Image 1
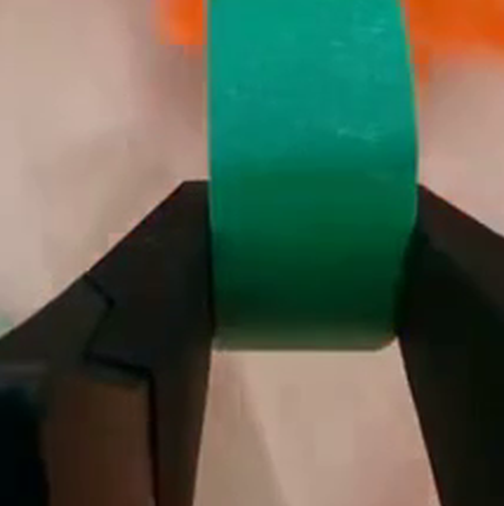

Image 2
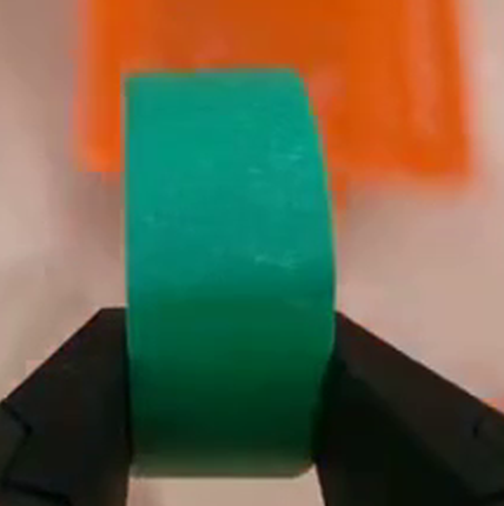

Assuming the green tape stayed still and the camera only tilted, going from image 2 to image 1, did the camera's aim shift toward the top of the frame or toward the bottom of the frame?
Toward the bottom of the frame.
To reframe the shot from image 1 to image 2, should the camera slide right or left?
Right.
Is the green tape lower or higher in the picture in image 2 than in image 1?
Lower.
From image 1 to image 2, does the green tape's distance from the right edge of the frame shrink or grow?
Grow.
